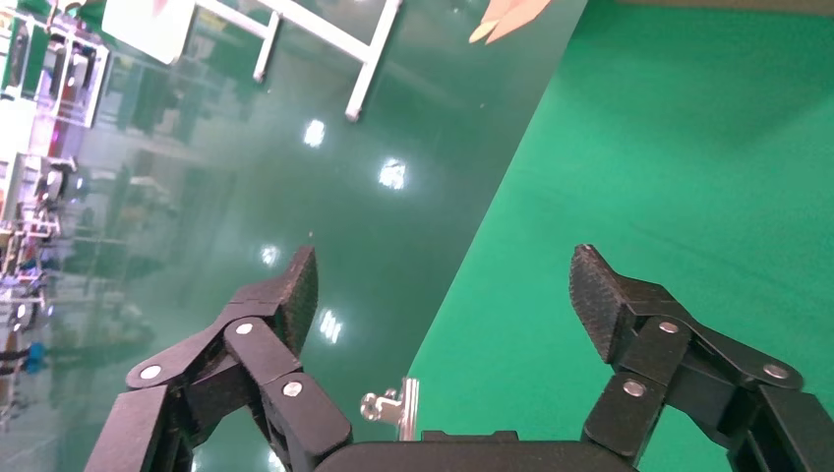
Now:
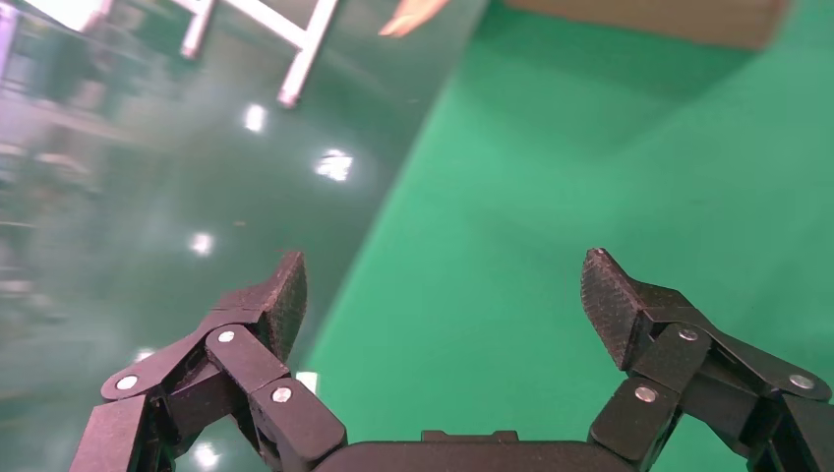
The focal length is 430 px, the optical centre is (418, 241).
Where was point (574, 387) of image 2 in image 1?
hidden
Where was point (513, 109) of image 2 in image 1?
[625, 110]
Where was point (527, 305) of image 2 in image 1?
hidden
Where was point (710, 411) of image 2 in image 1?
on the gripper
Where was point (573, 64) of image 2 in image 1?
[696, 57]
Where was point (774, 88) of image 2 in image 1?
out of view
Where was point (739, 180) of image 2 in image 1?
out of view
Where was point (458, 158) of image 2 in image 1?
[563, 165]
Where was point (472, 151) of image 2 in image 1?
[579, 157]
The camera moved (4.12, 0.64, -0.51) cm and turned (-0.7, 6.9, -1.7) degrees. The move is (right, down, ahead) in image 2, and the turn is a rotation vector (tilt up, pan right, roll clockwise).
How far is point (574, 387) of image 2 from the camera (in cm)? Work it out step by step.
Match in image 1: hidden, so can't triangulate
Estimated depth ~ 27.9 cm
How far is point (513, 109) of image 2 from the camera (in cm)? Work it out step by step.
Match in image 1: (625, 110)
Lens distortion: small
Without the rotation = (625, 110) rotated by (0.7, -6.9, 1.7) degrees = (569, 116)
Shift in x = 569 - 513 = 56 px
Pixels from centre = 569 - 418 = 151 px
Depth = (focal length * move right - pixels from centre * move ahead) / shift = (430 * 4.12 - 151 * (-0.51)) / 56 = (1771.6 - (-77.01)) / 56 = 1848.61 / 56 = 33.0 cm
